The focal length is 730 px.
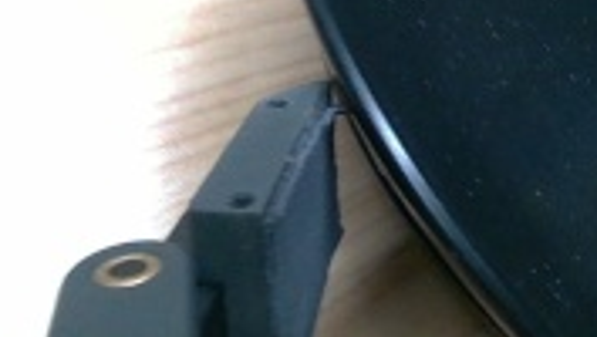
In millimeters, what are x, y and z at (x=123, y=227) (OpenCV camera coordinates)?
(-31, 10, 145)

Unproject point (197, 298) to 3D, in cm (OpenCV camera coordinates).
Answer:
(-0.9, 1.2, 7.4)

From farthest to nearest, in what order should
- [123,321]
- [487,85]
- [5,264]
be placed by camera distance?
[487,85] → [5,264] → [123,321]

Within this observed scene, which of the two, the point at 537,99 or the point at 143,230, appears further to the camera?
the point at 537,99

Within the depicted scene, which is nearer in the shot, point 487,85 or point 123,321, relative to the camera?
point 123,321

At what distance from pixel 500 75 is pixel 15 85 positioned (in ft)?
0.33

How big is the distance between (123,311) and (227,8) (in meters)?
0.12

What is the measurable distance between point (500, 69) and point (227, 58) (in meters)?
0.06

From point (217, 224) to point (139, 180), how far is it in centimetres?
7.8

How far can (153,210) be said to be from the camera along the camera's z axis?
0.486 ft

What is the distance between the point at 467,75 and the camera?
0.529 feet

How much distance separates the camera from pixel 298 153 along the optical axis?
87mm

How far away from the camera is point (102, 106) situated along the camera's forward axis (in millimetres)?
155

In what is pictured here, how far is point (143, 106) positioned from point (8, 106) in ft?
0.08

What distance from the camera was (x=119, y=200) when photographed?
0.15m

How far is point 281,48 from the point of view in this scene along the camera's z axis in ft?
0.57

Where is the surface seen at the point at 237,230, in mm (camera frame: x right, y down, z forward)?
(-5, 6, 75)

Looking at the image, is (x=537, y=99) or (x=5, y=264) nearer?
(x=5, y=264)

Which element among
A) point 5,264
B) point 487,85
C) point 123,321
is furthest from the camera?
point 487,85

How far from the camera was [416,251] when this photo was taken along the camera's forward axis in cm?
16.2

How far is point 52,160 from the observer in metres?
0.15

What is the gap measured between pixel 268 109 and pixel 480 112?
0.08m

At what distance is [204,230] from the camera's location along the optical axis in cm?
7.5
